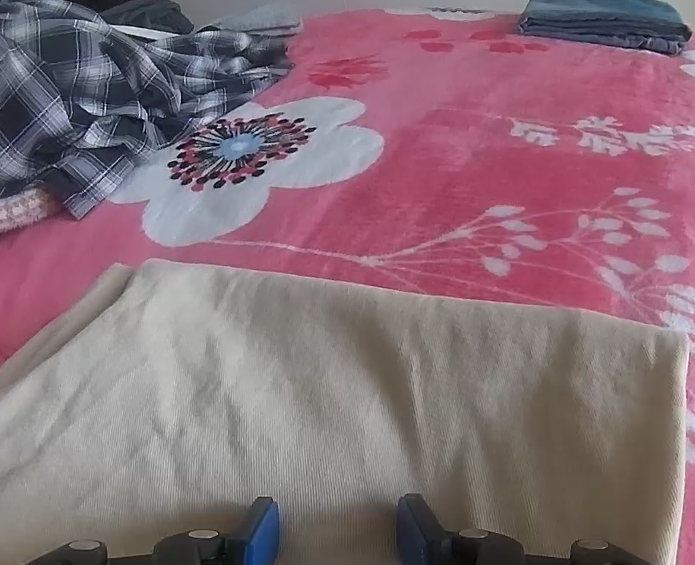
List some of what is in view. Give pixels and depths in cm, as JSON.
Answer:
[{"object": "plaid shirt", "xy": [52, 78], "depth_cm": 37.0}, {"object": "pink flowered blanket", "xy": [491, 188], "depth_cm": 34.0}, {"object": "beige garment", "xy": [308, 407], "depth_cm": 17.7}]

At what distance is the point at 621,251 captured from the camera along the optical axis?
27.4 cm

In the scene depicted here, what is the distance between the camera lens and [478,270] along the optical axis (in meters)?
0.277

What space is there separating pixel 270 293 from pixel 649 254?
0.204 meters

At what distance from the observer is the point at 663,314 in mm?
234

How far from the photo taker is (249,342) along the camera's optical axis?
0.659ft

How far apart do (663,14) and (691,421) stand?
2.294ft

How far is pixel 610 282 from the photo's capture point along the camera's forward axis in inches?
10.09

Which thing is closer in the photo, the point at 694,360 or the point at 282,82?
the point at 694,360

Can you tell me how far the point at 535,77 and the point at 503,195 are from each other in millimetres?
259

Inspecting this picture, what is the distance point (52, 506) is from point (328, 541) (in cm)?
8.2

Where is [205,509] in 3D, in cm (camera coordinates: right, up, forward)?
(-3.9, -6.1, 13.7)

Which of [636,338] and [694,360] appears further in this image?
[694,360]

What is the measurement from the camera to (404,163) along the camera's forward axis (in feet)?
1.256

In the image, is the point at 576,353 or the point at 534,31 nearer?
the point at 576,353

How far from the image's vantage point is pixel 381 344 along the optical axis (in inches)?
7.43

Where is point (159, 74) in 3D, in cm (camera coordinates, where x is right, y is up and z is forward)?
(-17.1, 20.0, 46.4)

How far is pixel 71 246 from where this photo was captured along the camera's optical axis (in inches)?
14.56
